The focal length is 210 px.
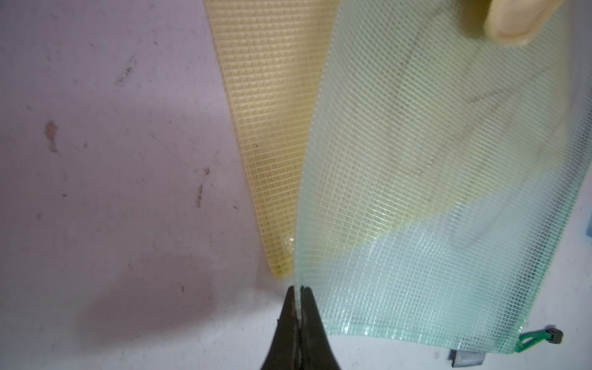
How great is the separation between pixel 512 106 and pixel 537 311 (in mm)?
169

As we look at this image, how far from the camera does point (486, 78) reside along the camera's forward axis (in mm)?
117

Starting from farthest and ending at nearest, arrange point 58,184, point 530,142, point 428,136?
point 530,142
point 428,136
point 58,184

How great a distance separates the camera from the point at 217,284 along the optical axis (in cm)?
10.2

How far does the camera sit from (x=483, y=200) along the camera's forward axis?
0.428 ft

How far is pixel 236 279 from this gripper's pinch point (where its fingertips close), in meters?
0.032

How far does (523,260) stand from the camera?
0.509ft

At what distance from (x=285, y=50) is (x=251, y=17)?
1.9 cm

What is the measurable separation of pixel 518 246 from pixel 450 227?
7.4cm

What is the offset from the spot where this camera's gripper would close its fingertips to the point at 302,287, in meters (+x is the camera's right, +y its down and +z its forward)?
(0.002, -0.007, -0.005)

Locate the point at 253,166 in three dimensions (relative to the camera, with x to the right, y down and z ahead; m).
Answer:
(-0.020, -0.007, 0.098)

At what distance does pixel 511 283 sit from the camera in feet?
0.510

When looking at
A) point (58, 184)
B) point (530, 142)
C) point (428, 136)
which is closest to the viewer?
point (58, 184)

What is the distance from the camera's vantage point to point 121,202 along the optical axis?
0.087 meters

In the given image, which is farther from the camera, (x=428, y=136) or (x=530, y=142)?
(x=530, y=142)

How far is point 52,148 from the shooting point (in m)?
0.078

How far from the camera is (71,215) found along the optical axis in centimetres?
8.2

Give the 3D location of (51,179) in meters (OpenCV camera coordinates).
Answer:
(-0.094, -0.001, 0.079)

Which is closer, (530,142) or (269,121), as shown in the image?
(269,121)

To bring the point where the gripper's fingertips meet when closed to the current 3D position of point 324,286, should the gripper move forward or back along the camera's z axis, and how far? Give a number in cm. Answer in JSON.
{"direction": "forward", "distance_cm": 2.0}

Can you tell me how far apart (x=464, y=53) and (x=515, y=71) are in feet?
0.140

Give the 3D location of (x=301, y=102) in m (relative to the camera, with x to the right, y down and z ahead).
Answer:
(0.002, -0.035, 0.096)

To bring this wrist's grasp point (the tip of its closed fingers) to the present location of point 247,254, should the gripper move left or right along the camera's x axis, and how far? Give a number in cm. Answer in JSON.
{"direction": "left", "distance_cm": 2.5}

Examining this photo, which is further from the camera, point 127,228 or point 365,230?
point 365,230

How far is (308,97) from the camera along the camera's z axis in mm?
96

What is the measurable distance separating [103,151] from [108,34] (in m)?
0.042

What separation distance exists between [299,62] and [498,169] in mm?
137
